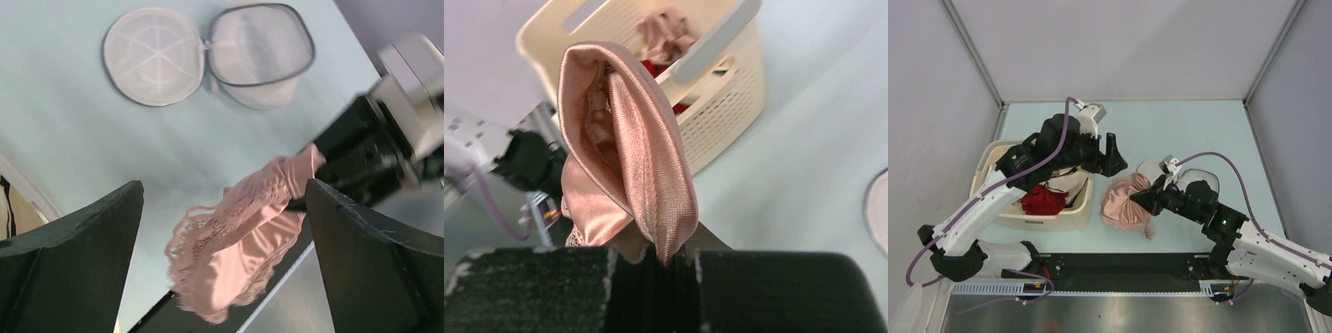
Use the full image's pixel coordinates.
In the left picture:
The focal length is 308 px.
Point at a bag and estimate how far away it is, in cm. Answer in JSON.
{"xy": [260, 44], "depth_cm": 55.1}
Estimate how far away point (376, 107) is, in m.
0.22
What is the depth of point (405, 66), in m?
0.17
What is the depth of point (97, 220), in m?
0.10
